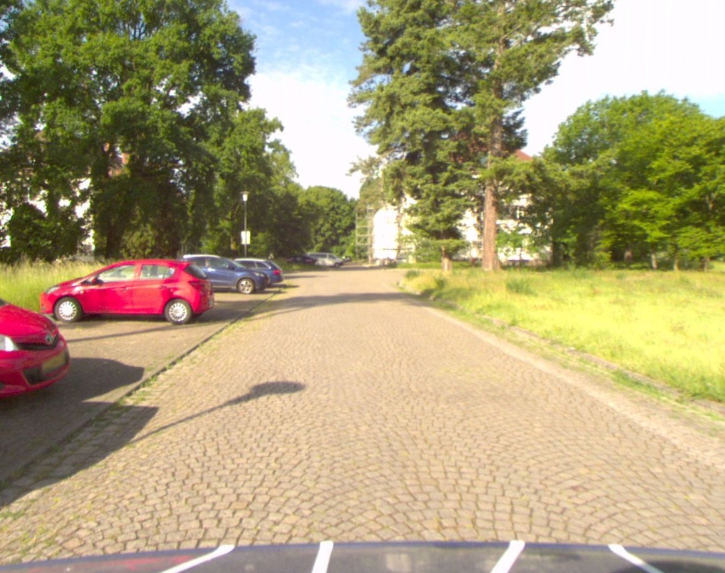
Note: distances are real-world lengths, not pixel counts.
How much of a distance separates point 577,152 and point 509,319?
49844mm

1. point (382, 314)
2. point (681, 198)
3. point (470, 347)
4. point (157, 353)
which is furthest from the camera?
point (681, 198)

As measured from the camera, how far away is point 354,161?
39446 millimetres

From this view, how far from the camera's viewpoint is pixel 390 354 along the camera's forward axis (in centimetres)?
944

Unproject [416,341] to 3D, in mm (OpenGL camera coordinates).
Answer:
(986, -1022, -10784)

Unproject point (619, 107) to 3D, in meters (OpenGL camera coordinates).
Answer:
(25.52, 17.94, -57.34)

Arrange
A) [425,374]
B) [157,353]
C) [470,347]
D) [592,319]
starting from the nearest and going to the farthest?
[425,374], [157,353], [470,347], [592,319]

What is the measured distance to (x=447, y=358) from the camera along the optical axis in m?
9.27

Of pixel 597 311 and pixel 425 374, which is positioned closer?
pixel 425 374

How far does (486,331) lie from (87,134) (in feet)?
135

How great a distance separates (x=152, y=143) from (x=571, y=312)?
3140 cm

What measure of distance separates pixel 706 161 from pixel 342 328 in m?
35.2

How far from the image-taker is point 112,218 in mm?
37978

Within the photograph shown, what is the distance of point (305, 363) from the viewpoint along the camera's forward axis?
339 inches

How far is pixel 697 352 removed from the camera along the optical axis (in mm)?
9615

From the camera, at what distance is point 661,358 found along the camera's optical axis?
27.1ft

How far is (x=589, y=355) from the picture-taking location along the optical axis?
9.03 metres

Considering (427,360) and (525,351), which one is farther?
(525,351)

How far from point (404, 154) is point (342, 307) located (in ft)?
92.6

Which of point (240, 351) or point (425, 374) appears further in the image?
point (240, 351)

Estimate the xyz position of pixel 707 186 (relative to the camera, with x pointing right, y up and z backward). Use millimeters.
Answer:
(21143, 6217, -35936)

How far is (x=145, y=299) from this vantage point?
12513 mm

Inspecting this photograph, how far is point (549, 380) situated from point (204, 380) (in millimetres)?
4647
